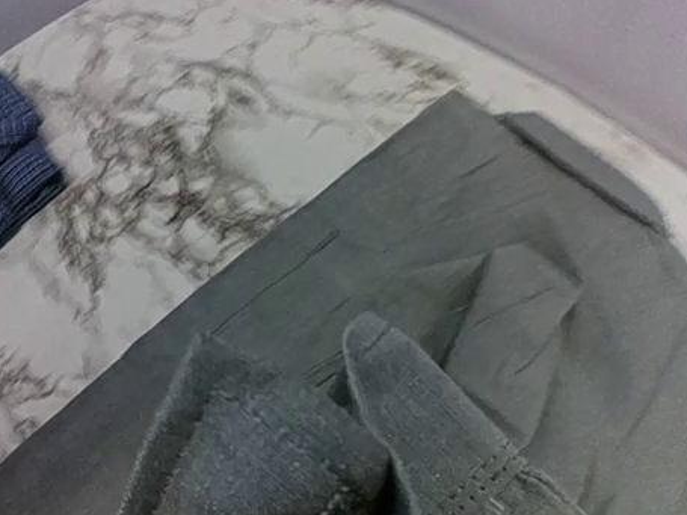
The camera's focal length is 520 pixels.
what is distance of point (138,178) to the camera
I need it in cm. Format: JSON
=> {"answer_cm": 37}
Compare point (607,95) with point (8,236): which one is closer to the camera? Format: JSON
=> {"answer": "point (8,236)"}
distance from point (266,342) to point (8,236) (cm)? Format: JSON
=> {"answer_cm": 22}
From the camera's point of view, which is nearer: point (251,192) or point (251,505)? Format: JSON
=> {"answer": "point (251,505)"}
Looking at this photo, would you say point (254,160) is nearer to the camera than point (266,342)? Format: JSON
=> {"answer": false}
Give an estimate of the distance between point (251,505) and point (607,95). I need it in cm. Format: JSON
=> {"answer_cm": 50}
